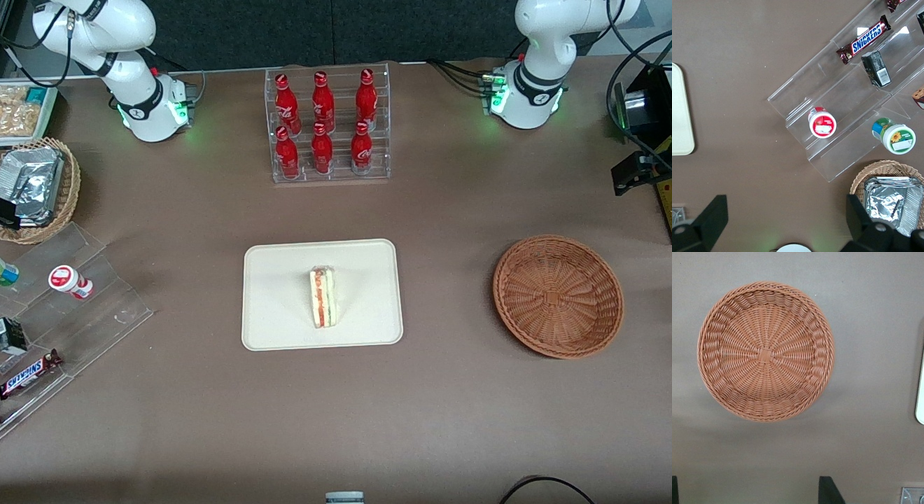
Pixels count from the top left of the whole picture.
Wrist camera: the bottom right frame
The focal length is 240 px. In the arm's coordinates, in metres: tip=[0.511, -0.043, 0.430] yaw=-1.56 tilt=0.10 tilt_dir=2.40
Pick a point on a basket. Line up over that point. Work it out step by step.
Basket: pixel (766, 351)
Where the gripper would land: (774, 383)
Offset right in the image ≈ -0.018 m
Offset up in the image ≈ 0.075 m
Image right, in the arm's axes = (cos(yaw), sin(yaw)) = (cos(-1.56), sin(-1.56)) = (0.011, -1.000)
Image up, in the arm's axes = (-sin(yaw), cos(yaw)) = (1.000, 0.011)
Move = offset right · image right + offset up · image up = -0.018 · (0.011, -1.000) + 0.075 · (1.000, 0.011) = (0.075, 0.019) m
Goal = tip + move = (0.511, -0.043) + (0.075, 0.019) = (0.586, -0.024) m
Distance to move = √(0.075² + 0.019²) = 0.077 m
Lined up already (within 0.02 m)? 0.077 ≥ 0.02, so no
